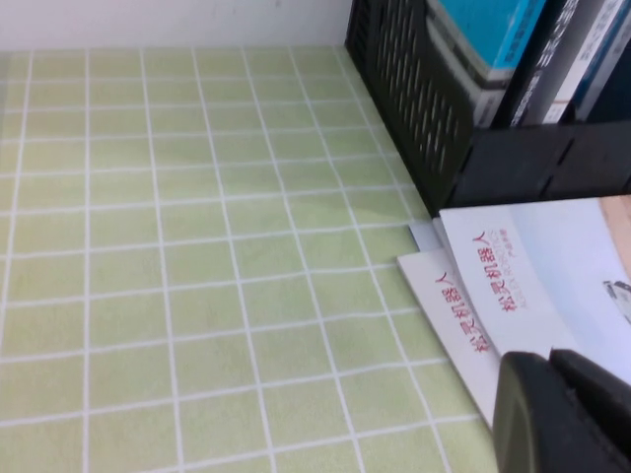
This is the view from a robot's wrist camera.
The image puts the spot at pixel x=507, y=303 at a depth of 41.9 centimetres.
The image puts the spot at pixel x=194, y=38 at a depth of 58.5 centimetres.
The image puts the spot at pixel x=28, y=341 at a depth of 35.6 centimetres.
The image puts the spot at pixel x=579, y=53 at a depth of 38.1 centimetres.
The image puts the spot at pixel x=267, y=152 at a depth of 50.2 centimetres.
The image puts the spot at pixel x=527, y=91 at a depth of 39.8 centimetres.
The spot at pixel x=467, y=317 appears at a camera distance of 41.0 centimetres.
